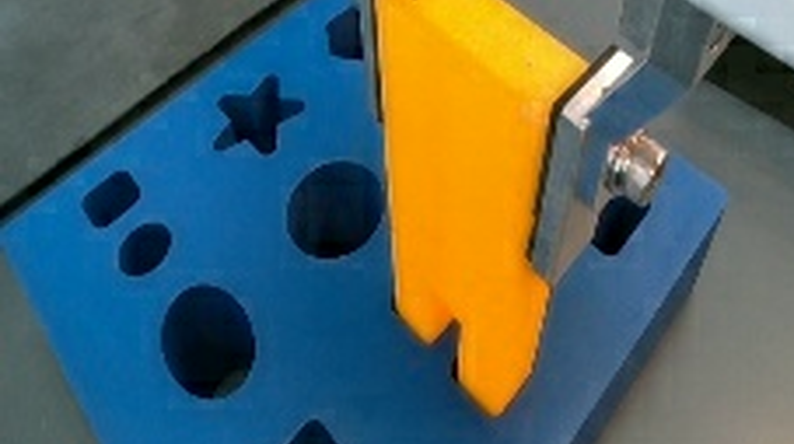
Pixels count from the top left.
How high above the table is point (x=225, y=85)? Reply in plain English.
Relative to the table, the height of point (x=225, y=85) is 0.049 metres.
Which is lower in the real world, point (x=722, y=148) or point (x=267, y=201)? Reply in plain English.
Of point (x=722, y=148) and point (x=267, y=201), point (x=722, y=148) is lower.
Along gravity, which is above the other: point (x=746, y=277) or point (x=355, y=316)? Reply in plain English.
Of point (x=746, y=277) and point (x=355, y=316), point (x=355, y=316) is higher.
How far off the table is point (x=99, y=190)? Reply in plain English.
Measured up from the table, point (x=99, y=190) is at 0.045 metres.
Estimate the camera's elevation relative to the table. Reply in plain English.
The lens's height over the table is 0.224 metres.
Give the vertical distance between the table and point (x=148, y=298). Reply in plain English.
Relative to the table, the height of point (x=148, y=298) is 0.049 metres.
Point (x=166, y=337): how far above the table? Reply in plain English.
Point (x=166, y=337) is 0.045 metres above the table.
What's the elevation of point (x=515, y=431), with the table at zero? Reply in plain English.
Measured up from the table, point (x=515, y=431) is at 0.048 metres.
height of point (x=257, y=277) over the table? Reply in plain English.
Measured up from the table, point (x=257, y=277) is at 0.049 metres.
